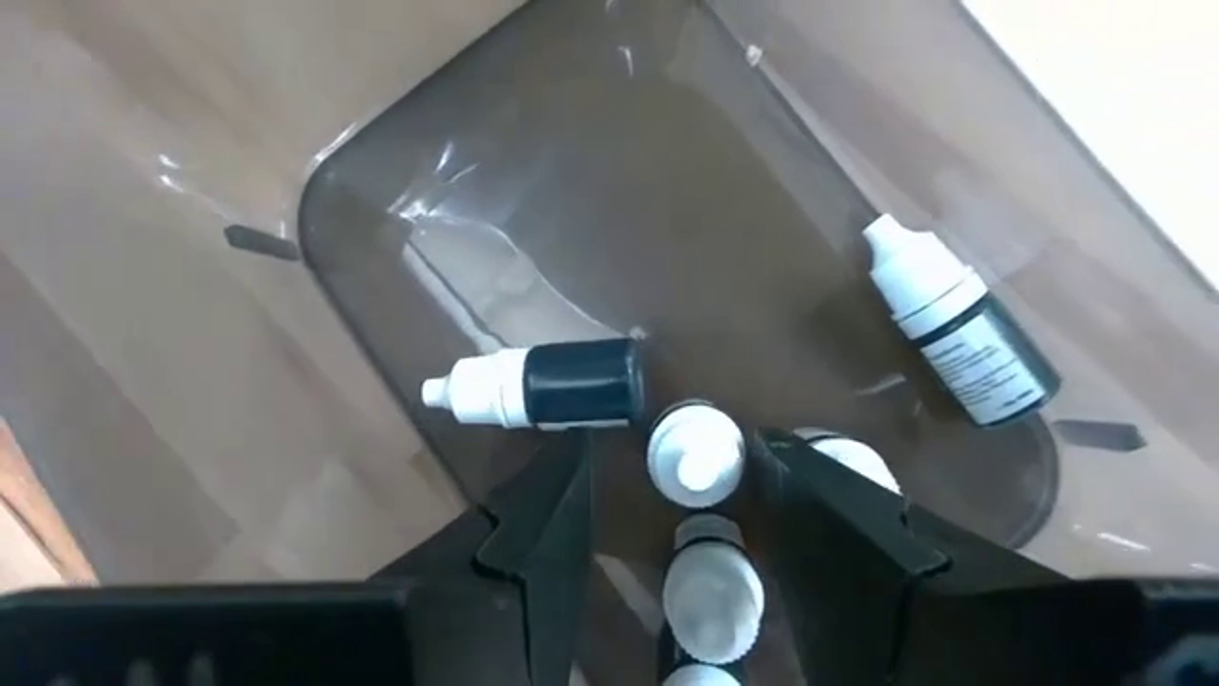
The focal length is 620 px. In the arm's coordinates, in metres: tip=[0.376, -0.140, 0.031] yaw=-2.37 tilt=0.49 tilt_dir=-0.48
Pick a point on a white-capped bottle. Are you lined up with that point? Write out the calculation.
White-capped bottle: pixel (692, 454)
Spot straight below the gripper: (679, 449)
Error right in the image ≈ 0.002 m
Error up in the image ≈ -0.001 m
Image right, in the arm's axes = (cos(yaw), sin(yaw)) = (cos(-2.37), sin(-2.37)) = (-0.717, -0.697)
Image up, in the arm's axes = (-sin(yaw), cos(yaw)) = (0.697, -0.717)
Move = error right × image right + error up × image up = 0.002 × (-0.717, -0.697) + (-0.001) × (0.697, -0.717) = (-0.002, -0.001) m
New position = tip + move = (0.376, -0.140) + (-0.002, -0.001) = (0.374, -0.141) m
Distance to move = √((-0.002)² + (-0.001)²) = 0.002 m
Lined up (within 0.02 m)? 0.002 < 0.02, so yes
